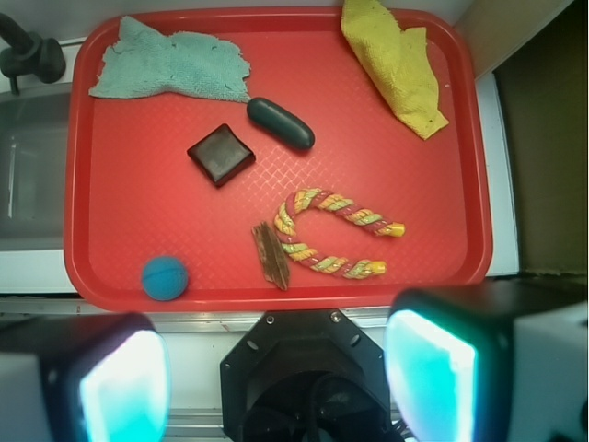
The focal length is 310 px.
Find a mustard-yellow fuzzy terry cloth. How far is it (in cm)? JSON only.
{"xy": [397, 63], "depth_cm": 28.0}
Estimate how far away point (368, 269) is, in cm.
28.2
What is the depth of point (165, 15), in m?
0.301
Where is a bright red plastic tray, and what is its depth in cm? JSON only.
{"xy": [139, 193], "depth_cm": 29.6}
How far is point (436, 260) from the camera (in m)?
0.293
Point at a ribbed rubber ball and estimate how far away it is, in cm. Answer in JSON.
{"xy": [164, 279], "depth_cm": 26.1}
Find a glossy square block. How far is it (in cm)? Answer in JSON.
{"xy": [220, 155], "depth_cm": 28.1}
